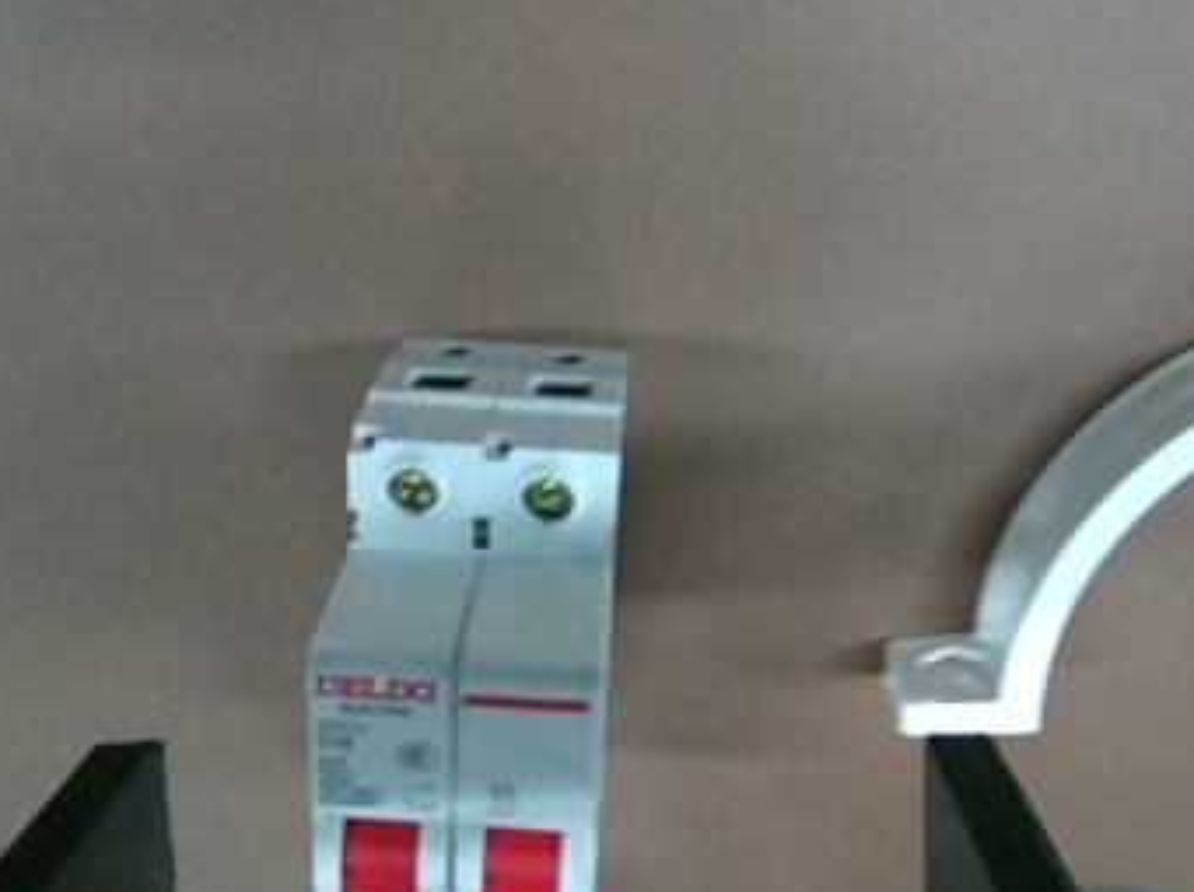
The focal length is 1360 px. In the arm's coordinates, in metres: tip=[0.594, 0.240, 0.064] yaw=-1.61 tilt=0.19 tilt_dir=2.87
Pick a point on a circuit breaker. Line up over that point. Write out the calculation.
Circuit breaker: at (470, 659)
Going straight down, the gripper lands at: (546, 760)
Error right in the picture ~ -0.010 m
Error up in the picture ~ 0.013 m
Picture right, in the arm's axes = (cos(yaw), sin(yaw)) = (cos(-1.61), sin(-1.61)) = (-0.039, -0.999)
Picture up, in the arm's axes = (-sin(yaw), cos(yaw)) = (0.999, -0.039)
Move = error right * picture right + error up * picture up = -0.010 * (-0.039, -0.999) + 0.013 * (0.999, -0.039) = (0.013, 0.009) m
Goal = tip + move = (0.594, 0.240) + (0.013, 0.009) = (0.607, 0.249) m
Distance to move = sqrt(0.013**2 + 0.009**2) = 0.016 m
Lined up already (within 0.02 m)? 0.016 < 0.02, so yes
